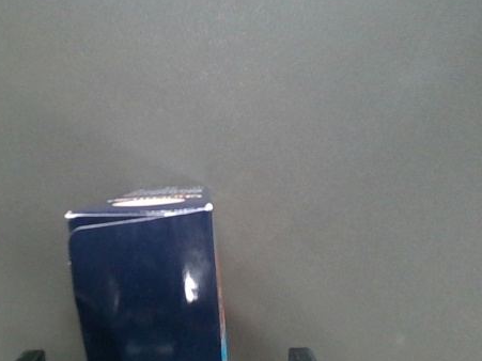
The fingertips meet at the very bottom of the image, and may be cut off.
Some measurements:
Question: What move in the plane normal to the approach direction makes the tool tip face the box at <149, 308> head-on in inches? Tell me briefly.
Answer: About 0.0 in left and 1.3 in up.

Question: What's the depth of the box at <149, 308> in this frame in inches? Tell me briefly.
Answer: Close to 4.6 in.

